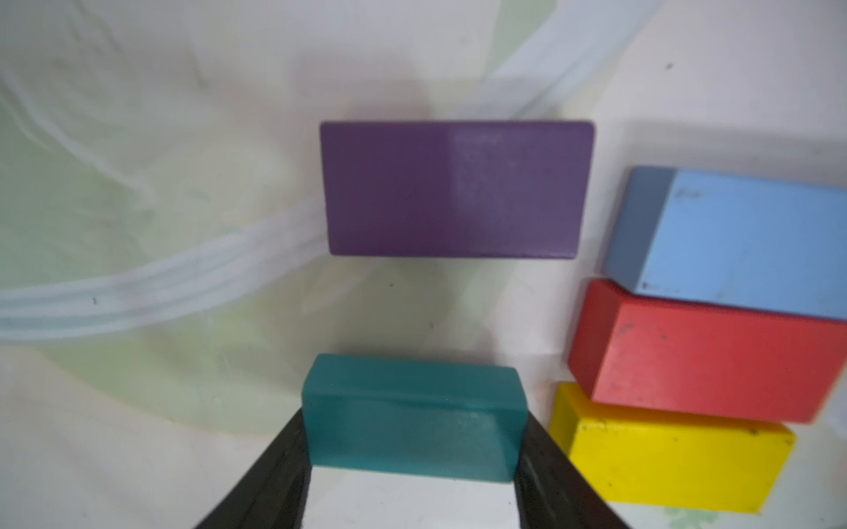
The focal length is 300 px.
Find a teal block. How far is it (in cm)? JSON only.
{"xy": [392, 415], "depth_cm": 8.0}
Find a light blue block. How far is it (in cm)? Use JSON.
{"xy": [721, 239], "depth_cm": 6.8}
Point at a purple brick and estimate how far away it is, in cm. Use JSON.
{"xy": [433, 188], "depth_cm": 6.9}
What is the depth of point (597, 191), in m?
0.08
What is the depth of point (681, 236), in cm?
6.8
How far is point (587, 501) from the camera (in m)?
0.06
